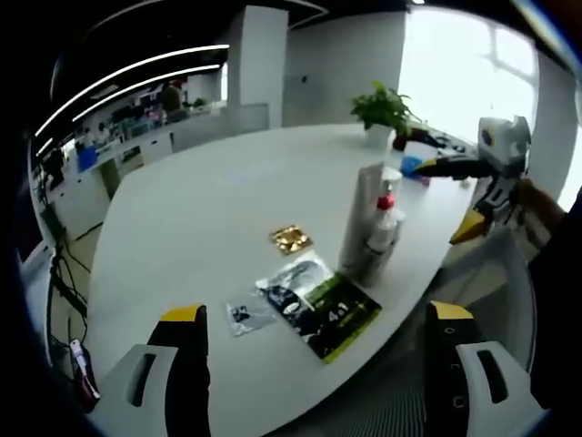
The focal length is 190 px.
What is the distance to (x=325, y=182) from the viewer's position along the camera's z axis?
556 millimetres

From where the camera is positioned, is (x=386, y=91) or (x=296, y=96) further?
(x=296, y=96)

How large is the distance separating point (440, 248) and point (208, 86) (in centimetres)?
544.6

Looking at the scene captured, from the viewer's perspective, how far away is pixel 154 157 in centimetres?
153.0

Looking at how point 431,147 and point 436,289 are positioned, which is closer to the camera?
point 436,289

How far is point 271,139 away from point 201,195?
0.585 m

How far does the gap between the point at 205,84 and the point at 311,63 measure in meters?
3.017

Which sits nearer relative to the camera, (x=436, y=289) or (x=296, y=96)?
(x=436, y=289)

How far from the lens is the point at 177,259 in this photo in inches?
11.87

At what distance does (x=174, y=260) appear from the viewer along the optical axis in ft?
0.972

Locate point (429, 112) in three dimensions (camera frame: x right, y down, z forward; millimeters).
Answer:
(1382, -1287, 1628)

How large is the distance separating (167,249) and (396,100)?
113.7 centimetres

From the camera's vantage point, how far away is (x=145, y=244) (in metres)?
0.317

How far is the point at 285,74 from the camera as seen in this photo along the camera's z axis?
2.626m

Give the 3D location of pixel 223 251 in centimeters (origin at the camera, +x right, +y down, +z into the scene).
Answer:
(-15.9, 5.1, 32.8)

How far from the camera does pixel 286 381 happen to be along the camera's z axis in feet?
0.561

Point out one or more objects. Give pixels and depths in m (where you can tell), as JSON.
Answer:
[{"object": "dark green-and-black sachet", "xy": [332, 314], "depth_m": 0.246}, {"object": "gold foil square", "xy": [291, 239], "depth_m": 0.363}, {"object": "clear packet", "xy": [244, 319]}]

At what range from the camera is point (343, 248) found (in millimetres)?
269
